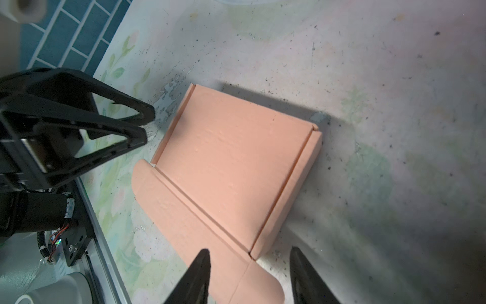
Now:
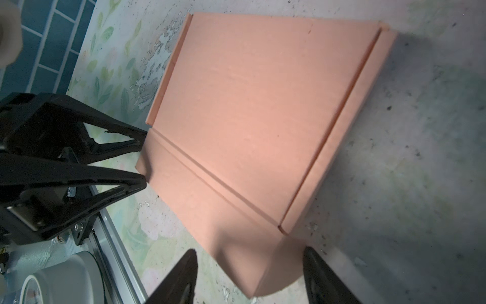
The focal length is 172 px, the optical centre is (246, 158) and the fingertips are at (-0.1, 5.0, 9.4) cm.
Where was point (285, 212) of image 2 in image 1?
[253, 243]
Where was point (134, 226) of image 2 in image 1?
[128, 249]
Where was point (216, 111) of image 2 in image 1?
[207, 162]
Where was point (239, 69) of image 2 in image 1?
[225, 134]
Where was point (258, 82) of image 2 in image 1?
[238, 146]
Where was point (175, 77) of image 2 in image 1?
[178, 130]
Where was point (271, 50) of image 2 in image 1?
[247, 125]
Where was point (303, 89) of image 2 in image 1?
[266, 157]
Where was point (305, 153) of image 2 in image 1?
[268, 202]
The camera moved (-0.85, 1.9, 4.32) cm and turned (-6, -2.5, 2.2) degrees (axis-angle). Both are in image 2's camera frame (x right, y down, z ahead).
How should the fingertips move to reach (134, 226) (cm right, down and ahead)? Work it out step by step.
Same point in image 1: (128, 249)
Lens distortion: small
Corrected for the turn = (128, 249) rotated by (6, 2.5, -2.2) degrees = (147, 229)
Parallax in x = 147 - 134 = 13 px
Pixels from centre = 147 - 246 = -99 px
Depth = (focal length * move right - pixels from centre * move ahead) / parallax = (172 * (-0.85) - (-99) * 4.32) / 13 = (-146.2 - (-427.68)) / 13 = 281.48 / 13 = 21.7 cm
Right of the camera ≈ -14.3 cm
Down from the camera ≈ 8.0 cm
From the fingertips = (right, down, depth) - fingertips = (-14.3, 8.0, 21.7) - (-0.1, 5.0, 9.4) = (-14.2, 3.0, 12.3) cm
Between the fingers? no
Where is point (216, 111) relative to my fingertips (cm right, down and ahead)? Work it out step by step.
Same point in image 1: (207, 162)
Lens distortion: small
Corrected for the turn = (207, 162) rotated by (6, 2.5, -2.2) degrees = (215, 145)
Parallax in y = 145 - 111 = 34 px
Pixels from centre = 145 - 158 = -13 px
Depth = (focal length * move down - pixels from centre * move ahead) / parallax = (172 * 1.9 - (-13) * 4.32) / 34 = (326.8 - (-56.16)) / 34 = 382.96 / 34 = 11.3 cm
Right of the camera ≈ -2.0 cm
Down from the camera ≈ -2.9 cm
From the fingertips = (right, down, depth) - fingertips = (-2.0, -2.9, 11.3) - (-0.1, 5.0, 9.4) = (-1.9, -7.9, 1.9) cm
Between the fingers? no
